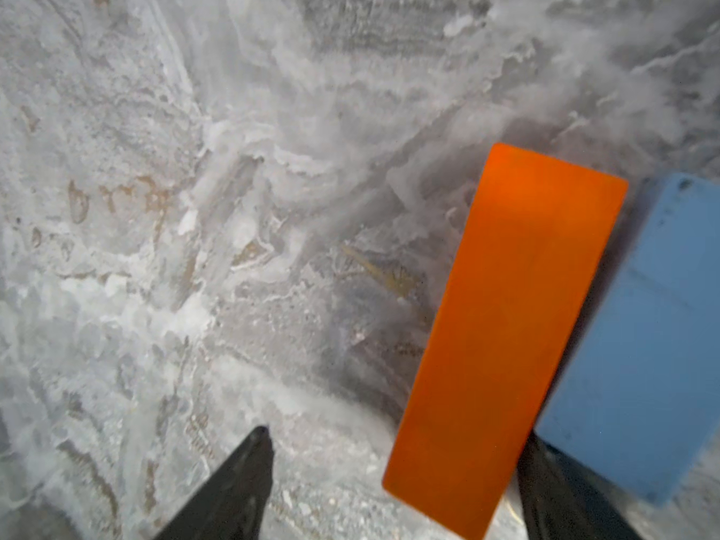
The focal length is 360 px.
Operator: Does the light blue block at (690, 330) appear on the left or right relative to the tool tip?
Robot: Right.
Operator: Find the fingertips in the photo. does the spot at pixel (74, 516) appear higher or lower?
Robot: Lower.
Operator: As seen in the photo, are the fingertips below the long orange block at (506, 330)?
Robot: Yes.
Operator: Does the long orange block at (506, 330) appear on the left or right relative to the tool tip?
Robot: Right.
